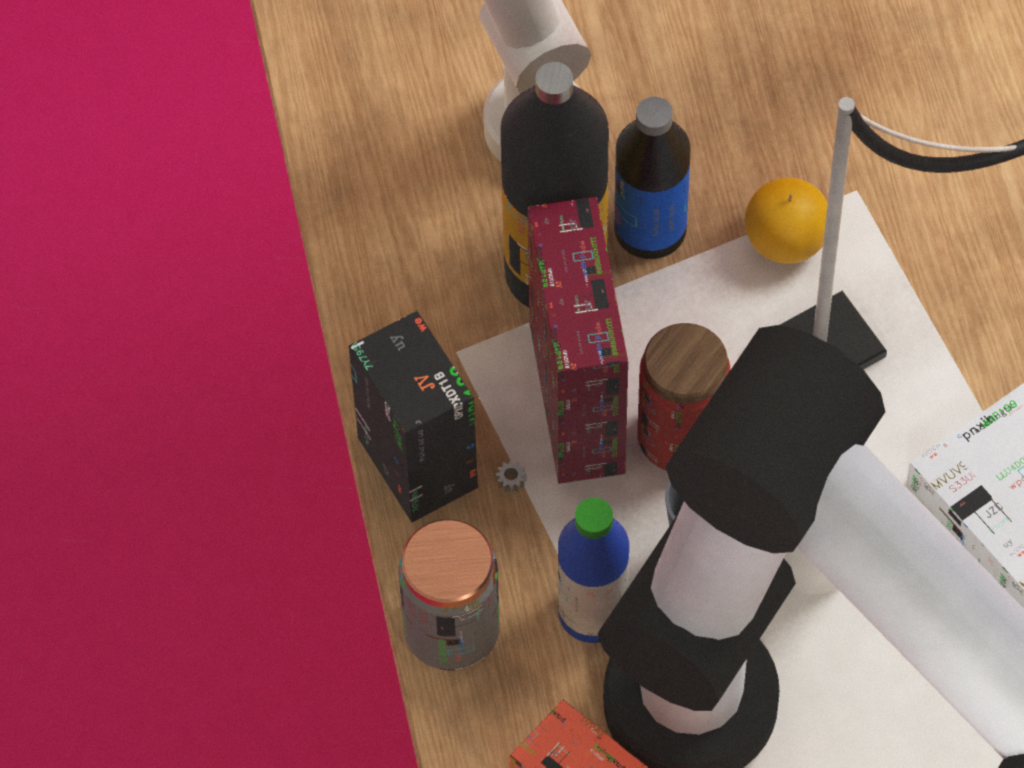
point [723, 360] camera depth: 3.33 m
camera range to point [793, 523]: 2.80 m
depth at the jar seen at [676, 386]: 3.32 m
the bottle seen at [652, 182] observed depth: 3.42 m
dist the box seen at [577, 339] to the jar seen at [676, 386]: 0.10 m
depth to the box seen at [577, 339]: 3.27 m
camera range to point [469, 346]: 3.50 m
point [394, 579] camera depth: 3.40 m
